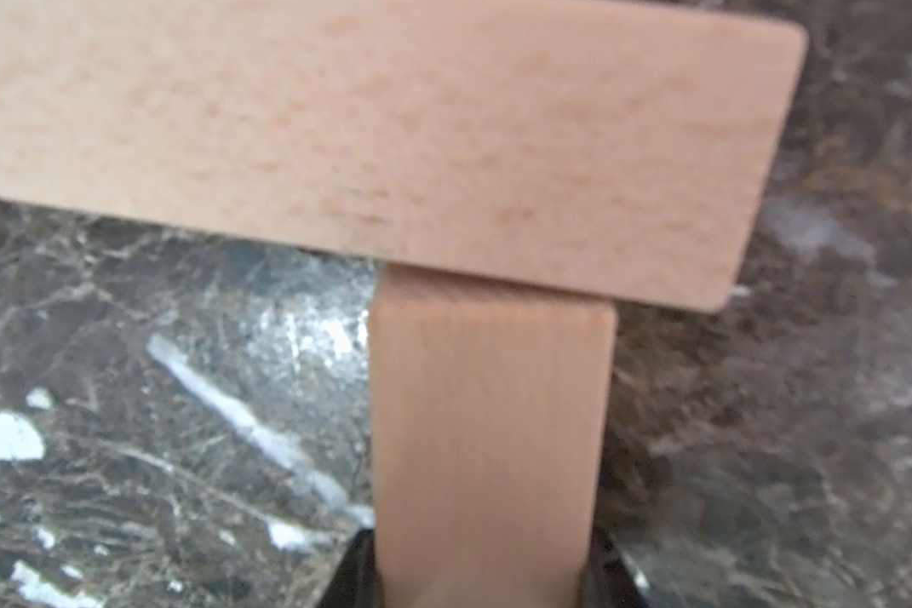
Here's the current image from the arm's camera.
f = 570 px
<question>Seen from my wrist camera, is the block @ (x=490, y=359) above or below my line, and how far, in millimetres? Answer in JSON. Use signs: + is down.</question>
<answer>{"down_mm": -45}</answer>
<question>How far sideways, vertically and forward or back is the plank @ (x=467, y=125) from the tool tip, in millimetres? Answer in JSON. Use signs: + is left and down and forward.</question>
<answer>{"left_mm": 1, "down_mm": -70, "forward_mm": -3}</answer>
